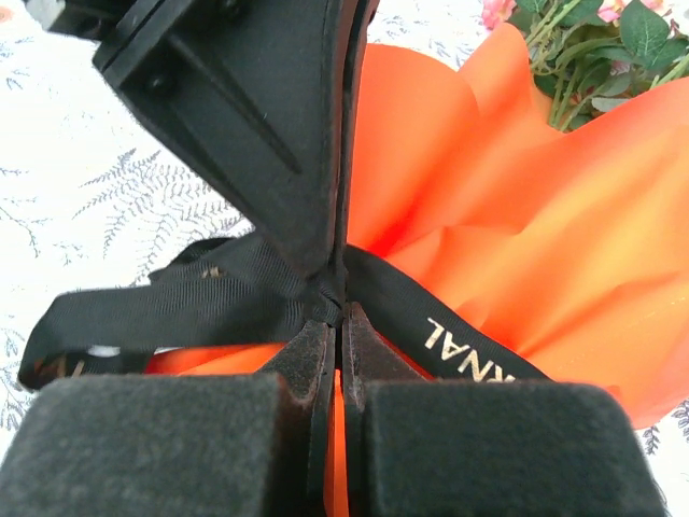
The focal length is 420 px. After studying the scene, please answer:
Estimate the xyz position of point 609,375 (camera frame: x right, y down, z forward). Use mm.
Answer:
(101, 46, 161)

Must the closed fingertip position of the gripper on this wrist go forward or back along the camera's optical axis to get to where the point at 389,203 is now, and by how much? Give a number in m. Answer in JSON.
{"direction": "forward", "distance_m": 0.067}

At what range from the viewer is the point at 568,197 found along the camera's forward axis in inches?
7.72

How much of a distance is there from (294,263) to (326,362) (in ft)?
0.176

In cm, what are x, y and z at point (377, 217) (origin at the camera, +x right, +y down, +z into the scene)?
(1.5, -2.0, 21.4)

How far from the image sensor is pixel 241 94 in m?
0.117

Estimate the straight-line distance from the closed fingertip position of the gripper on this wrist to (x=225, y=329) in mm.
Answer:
40

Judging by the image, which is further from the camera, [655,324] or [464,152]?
[464,152]

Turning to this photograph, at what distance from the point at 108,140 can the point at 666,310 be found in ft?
1.176

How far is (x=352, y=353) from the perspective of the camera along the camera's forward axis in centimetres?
9.6

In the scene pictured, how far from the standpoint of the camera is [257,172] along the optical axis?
0.418 feet

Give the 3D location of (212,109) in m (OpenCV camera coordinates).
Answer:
(-0.038, -0.042, 0.121)

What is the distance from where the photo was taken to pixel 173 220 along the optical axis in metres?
0.275

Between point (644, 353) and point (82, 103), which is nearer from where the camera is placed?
point (644, 353)

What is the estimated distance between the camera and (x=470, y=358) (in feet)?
0.500

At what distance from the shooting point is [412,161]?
224 mm

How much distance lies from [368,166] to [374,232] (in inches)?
1.35

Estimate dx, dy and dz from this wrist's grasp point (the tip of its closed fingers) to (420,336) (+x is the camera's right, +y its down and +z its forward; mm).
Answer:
(29, 10, 7)

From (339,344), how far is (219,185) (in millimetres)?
60

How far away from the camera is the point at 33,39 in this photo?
1.273 feet

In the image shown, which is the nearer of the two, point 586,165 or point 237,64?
point 237,64

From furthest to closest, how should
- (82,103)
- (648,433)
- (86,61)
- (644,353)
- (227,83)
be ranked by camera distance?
1. (86,61)
2. (82,103)
3. (648,433)
4. (644,353)
5. (227,83)

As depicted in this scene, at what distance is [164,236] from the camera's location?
0.268 metres

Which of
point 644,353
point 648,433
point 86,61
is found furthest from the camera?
point 86,61

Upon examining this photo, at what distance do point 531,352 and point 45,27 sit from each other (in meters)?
0.184

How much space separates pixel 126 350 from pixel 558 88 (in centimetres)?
33.7

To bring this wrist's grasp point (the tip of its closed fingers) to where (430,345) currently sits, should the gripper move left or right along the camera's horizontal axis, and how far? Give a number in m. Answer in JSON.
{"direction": "right", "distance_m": 0.032}
